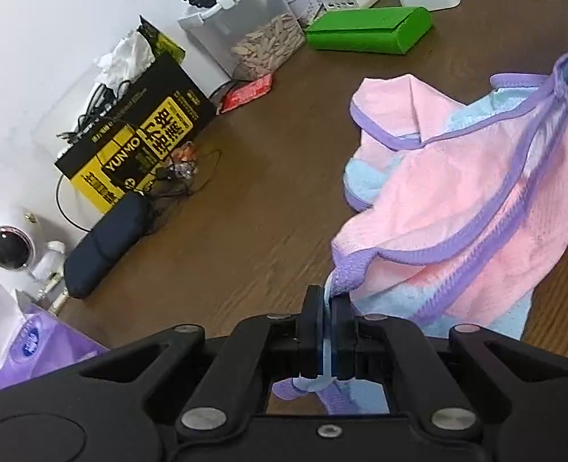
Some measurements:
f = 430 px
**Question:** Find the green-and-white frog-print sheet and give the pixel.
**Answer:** No green-and-white frog-print sheet in view, so I can't say.

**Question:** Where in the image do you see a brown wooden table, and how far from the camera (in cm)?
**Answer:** (261, 171), 39.5 cm

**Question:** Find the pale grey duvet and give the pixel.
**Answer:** I can't answer that: there isn't a pale grey duvet in the photo.

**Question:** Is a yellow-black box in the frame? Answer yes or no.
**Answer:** yes

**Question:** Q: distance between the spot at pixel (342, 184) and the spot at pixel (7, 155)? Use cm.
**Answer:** roughly 43.3 cm

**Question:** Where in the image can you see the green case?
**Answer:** (370, 30)

